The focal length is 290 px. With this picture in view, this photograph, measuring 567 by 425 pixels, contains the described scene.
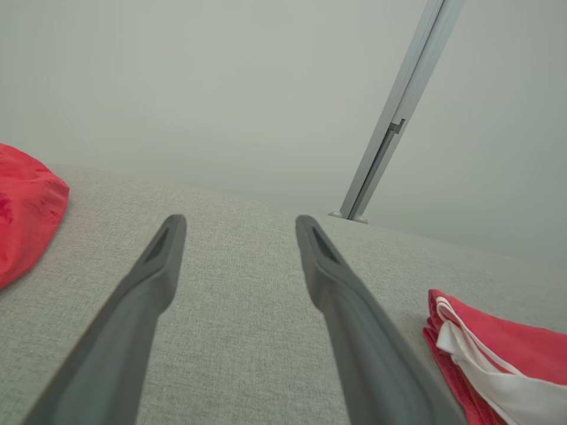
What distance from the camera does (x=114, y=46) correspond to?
575 mm

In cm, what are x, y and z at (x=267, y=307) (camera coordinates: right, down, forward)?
(-1.4, 8.3, 25.6)

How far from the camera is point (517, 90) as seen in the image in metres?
0.661

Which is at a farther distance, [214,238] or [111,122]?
[111,122]

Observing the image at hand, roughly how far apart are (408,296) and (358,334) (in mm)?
291

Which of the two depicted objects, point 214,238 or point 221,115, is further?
point 221,115

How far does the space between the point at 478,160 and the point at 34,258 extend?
0.869 metres

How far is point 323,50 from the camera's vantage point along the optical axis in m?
0.606

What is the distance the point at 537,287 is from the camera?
444 millimetres

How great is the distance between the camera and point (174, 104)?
641 millimetres

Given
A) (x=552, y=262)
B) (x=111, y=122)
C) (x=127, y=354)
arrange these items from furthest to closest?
(x=552, y=262)
(x=111, y=122)
(x=127, y=354)

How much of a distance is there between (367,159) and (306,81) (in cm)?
23.9

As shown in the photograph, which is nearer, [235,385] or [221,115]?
[235,385]

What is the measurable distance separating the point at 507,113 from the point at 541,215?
1.055 ft

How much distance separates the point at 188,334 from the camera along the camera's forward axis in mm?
213

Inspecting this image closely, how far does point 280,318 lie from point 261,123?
52.1 centimetres

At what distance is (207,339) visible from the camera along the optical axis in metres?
0.213

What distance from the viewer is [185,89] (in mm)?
627

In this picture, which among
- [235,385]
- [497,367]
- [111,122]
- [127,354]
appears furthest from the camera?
[111,122]

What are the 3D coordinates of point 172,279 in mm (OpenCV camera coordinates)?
(-32, 19, 81)

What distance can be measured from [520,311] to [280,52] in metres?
0.589

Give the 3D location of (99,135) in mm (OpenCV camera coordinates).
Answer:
(-460, -194, 666)

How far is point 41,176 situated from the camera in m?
0.264
